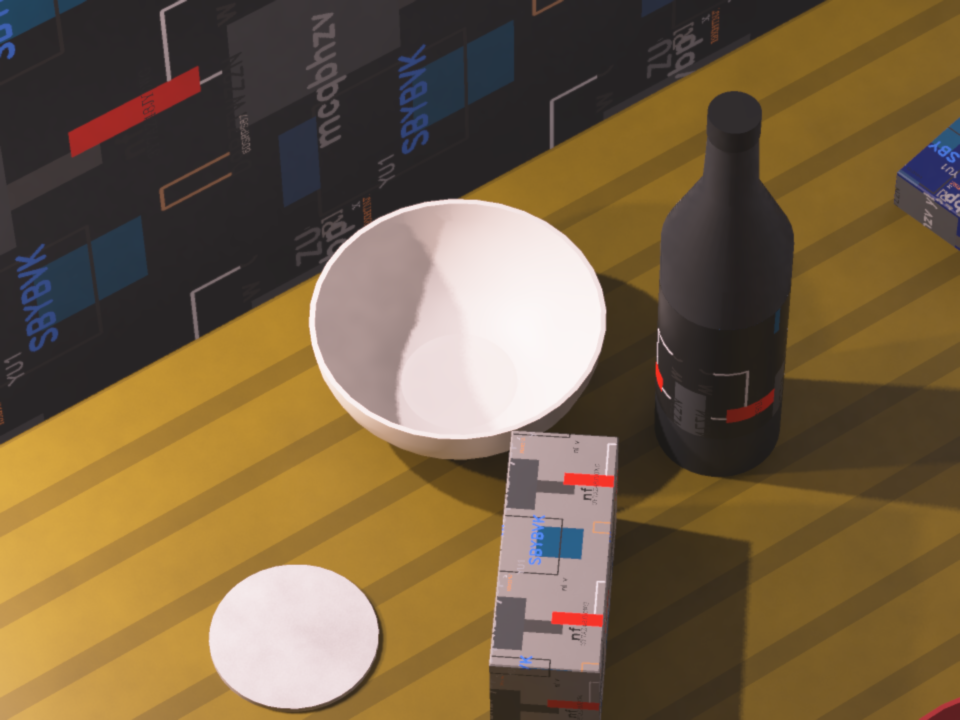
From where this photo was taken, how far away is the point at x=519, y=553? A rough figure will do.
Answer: About 8 feet
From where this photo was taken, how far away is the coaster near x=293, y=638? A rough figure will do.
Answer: About 8 feet
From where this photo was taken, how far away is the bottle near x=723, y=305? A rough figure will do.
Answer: About 8 feet
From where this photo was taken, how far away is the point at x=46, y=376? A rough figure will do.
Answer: About 10 feet
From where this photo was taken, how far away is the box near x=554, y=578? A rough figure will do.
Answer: About 8 feet
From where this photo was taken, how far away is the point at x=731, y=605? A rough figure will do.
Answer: About 9 feet
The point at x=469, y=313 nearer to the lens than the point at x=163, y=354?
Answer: Yes
